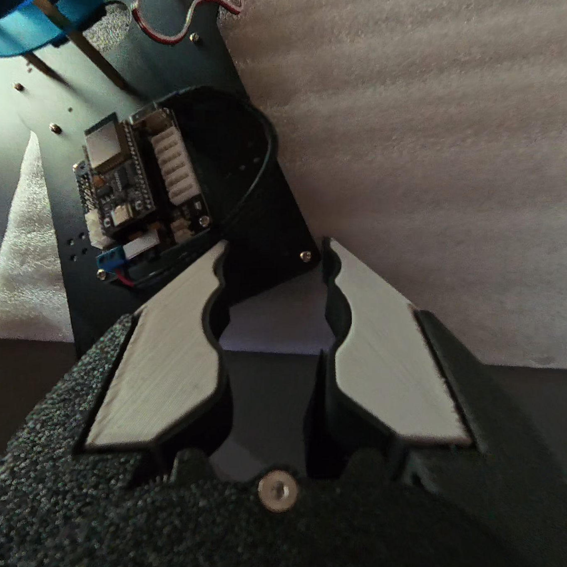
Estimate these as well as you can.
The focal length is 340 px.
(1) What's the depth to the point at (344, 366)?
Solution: ~7.7cm
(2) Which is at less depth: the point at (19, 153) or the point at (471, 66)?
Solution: the point at (471, 66)
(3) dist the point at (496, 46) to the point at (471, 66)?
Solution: ~1.4cm
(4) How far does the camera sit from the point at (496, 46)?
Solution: ~15.4cm
